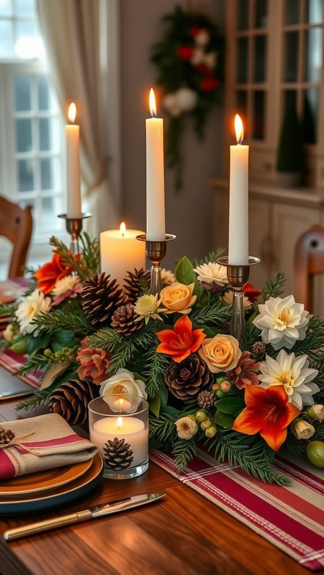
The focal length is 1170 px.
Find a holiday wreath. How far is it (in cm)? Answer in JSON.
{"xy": [187, 77], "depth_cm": 380.5}
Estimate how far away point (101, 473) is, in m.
1.349
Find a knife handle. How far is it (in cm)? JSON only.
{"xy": [46, 525], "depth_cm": 126.6}
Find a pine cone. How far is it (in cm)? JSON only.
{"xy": [100, 299], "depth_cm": 152.1}
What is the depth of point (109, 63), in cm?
363.3
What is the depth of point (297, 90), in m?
3.563
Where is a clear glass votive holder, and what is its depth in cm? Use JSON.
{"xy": [120, 434], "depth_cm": 137.1}
